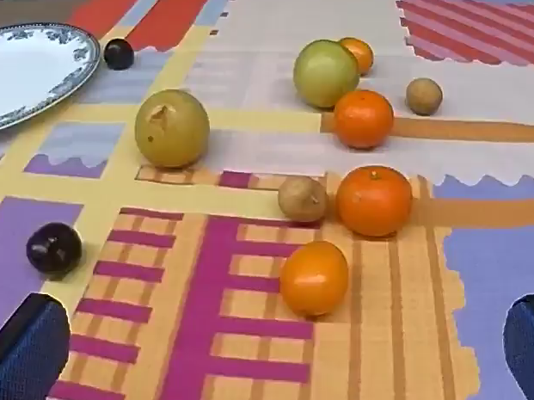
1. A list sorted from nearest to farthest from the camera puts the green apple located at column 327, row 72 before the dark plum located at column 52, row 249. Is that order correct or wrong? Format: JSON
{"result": "wrong"}
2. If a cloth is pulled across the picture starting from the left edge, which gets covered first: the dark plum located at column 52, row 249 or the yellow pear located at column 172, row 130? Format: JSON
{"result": "the dark plum"}
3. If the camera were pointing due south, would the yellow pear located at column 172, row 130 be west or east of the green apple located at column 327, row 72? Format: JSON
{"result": "east"}
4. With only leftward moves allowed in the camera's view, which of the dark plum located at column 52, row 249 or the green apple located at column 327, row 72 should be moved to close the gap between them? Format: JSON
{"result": "the green apple"}
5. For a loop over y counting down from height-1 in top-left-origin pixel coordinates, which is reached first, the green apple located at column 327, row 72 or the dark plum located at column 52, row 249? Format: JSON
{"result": "the dark plum"}
